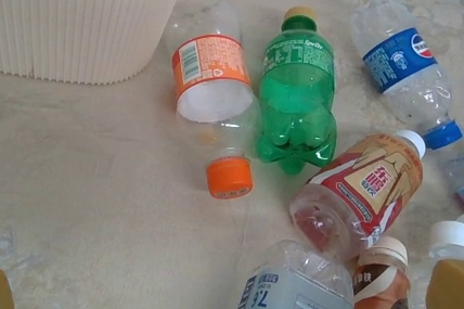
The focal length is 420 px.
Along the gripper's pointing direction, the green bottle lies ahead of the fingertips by 23.9 centimetres.
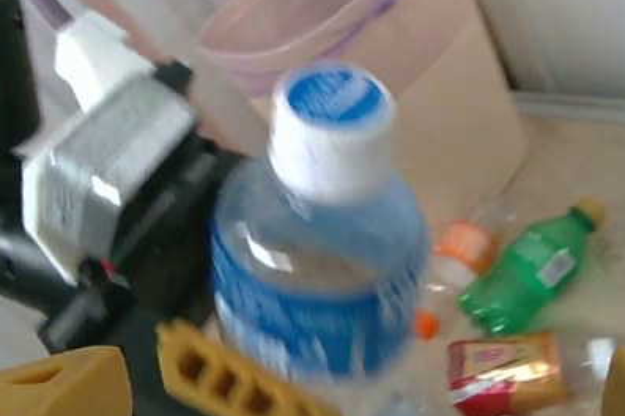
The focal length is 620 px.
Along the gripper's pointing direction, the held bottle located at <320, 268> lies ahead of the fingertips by 6.6 centimetres.
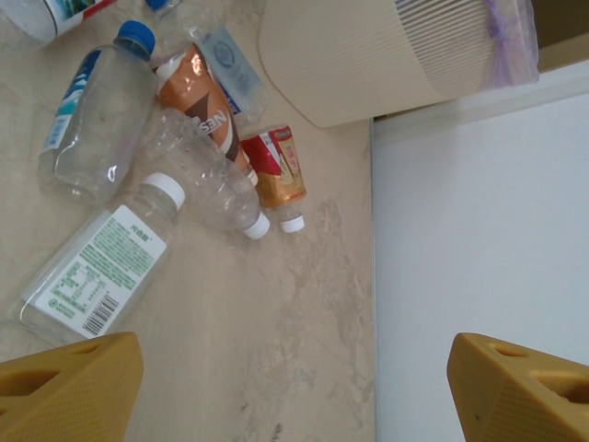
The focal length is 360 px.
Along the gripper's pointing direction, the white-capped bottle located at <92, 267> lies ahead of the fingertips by 14.8 centimetres.
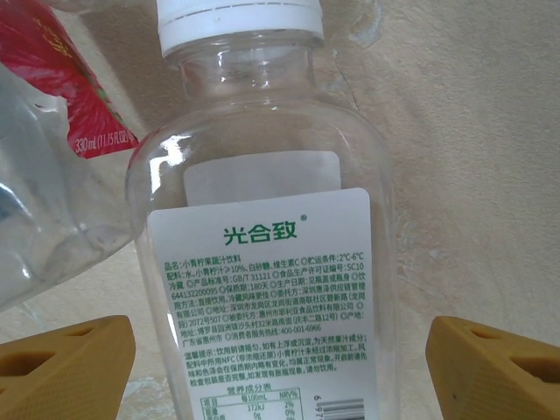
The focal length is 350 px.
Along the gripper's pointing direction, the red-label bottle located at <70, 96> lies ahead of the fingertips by 1.3 centimetres.
